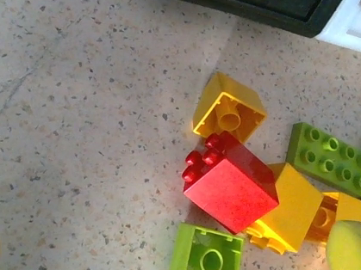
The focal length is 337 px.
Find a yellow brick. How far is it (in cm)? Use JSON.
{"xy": [227, 108], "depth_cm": 19.4}
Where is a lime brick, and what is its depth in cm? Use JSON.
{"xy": [207, 259], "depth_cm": 17.7}
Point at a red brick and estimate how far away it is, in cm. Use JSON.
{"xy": [230, 183], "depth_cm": 16.8}
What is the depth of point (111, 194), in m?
0.184
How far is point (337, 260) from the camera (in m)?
0.088
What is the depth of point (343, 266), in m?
0.086
